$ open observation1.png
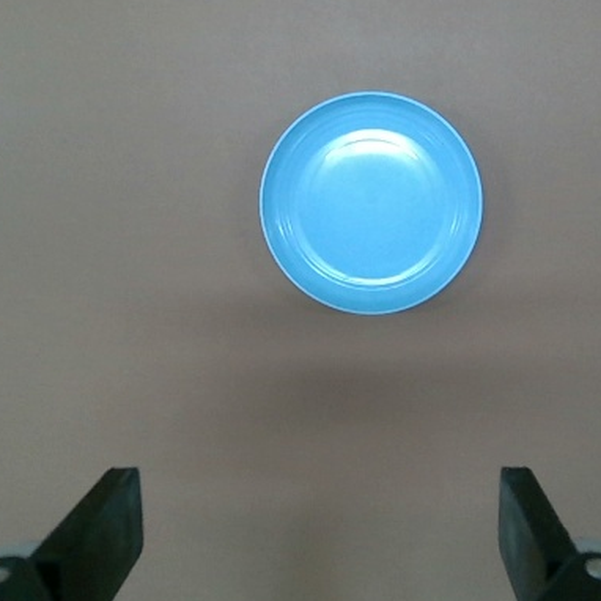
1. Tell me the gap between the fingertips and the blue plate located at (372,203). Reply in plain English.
Measured at the fingertips, my distance to the blue plate located at (372,203) is 40.8cm.
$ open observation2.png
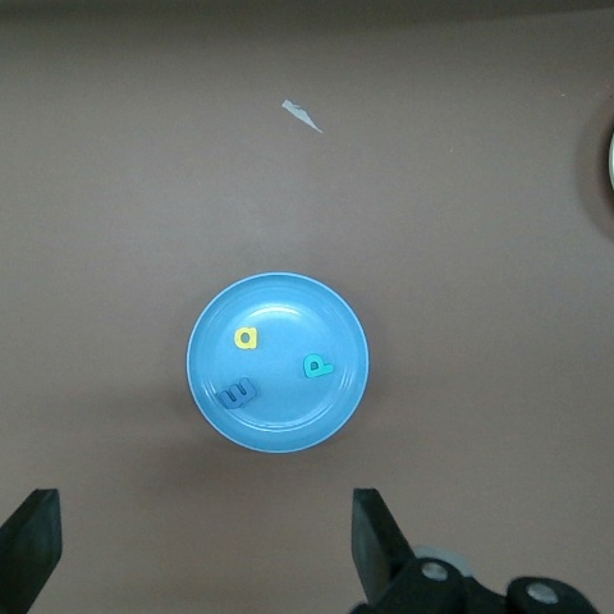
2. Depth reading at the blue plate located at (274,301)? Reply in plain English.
In camera coordinates, the blue plate located at (274,301) has a depth of 55.2cm.
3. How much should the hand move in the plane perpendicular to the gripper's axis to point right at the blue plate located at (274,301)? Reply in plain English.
The horizontal and vertical correction to target the blue plate located at (274,301) is 4.9cm right and 4.0cm up.
